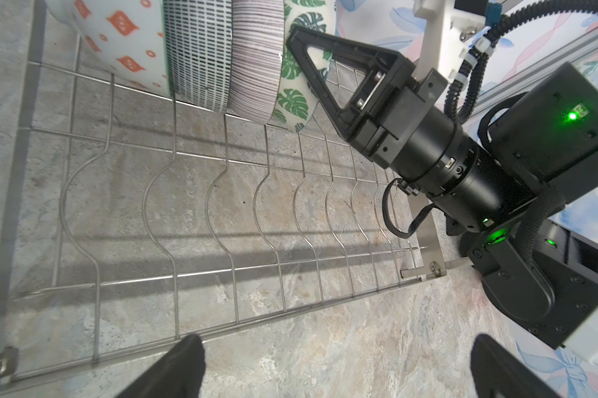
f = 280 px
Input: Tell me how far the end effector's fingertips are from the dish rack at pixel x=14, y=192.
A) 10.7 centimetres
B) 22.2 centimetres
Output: B
